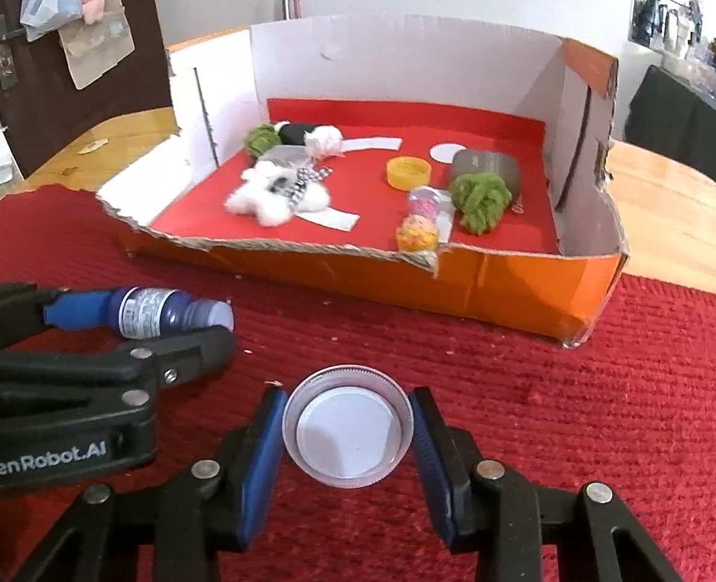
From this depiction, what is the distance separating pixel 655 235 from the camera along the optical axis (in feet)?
0.712

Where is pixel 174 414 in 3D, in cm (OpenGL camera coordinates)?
(-7.8, -5.2, -13.9)

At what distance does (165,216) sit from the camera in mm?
229

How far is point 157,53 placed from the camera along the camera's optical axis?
115.4 cm

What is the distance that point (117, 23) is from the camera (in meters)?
0.875

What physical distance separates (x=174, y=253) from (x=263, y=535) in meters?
0.158

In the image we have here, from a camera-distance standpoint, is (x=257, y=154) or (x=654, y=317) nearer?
(x=654, y=317)

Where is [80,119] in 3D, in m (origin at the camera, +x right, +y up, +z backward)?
(-0.940, 0.599, -0.915)

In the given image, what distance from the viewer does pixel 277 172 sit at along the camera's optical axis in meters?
0.237

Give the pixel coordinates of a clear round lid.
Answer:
[348, 433]

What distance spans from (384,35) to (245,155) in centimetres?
15.6

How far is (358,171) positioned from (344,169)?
11mm

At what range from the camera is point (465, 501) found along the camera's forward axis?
0.068 metres

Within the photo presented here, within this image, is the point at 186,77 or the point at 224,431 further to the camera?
the point at 186,77

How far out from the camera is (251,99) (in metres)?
0.308

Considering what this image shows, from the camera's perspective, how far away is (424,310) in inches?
6.39

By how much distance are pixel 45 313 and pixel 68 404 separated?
89 mm
